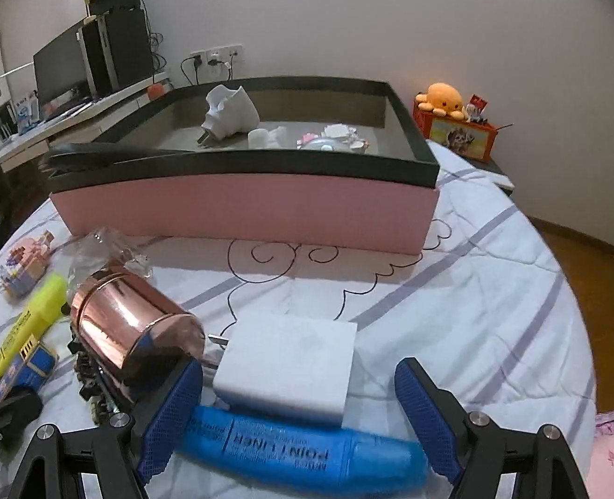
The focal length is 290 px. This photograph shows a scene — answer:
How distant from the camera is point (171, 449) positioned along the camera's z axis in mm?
66

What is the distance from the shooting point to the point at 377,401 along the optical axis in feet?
0.331

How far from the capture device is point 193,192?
15.2cm

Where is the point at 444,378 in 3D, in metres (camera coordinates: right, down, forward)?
(0.060, 0.054, 0.105)

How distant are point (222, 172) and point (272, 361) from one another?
9.8cm

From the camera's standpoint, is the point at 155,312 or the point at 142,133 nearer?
the point at 155,312

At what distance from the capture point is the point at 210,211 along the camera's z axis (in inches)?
6.34

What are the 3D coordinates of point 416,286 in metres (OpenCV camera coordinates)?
(0.058, 0.019, 0.144)

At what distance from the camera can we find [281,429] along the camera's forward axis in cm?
8.4

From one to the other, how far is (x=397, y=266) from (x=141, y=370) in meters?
0.134

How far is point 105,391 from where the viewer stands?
0.296ft

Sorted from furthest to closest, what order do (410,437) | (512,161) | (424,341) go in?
(512,161), (424,341), (410,437)

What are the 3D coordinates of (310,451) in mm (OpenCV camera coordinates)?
(2, 65, 77)

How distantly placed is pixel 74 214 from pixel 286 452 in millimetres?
223

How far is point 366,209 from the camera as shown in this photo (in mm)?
146

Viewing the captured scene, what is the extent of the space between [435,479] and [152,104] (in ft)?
1.333

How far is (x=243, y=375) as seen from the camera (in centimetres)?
9.2

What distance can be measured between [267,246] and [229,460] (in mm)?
117

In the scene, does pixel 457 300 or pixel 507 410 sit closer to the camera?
pixel 507 410

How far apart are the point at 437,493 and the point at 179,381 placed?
4.12 inches

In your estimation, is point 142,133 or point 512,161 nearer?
point 142,133

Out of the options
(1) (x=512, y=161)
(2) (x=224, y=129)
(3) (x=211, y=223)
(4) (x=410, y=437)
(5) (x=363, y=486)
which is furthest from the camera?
(1) (x=512, y=161)

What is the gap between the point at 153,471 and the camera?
0.053 m
